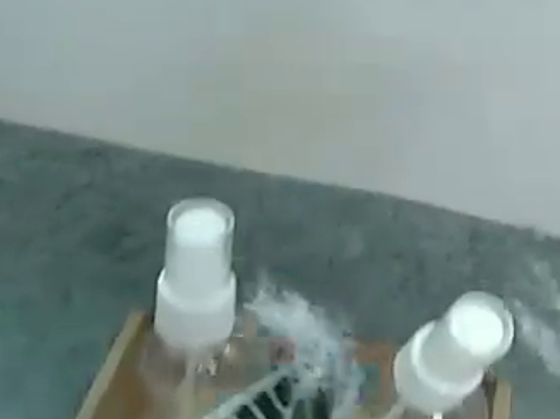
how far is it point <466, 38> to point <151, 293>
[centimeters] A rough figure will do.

Approximately 19 centimeters.

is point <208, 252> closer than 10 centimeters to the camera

No.

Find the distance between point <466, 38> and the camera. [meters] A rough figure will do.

Close to 0.32 meters.

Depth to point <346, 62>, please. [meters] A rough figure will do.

It's 0.35 meters away.

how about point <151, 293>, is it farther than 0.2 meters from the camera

Yes.

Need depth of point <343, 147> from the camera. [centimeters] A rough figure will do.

Roughly 39 centimeters from the viewpoint.

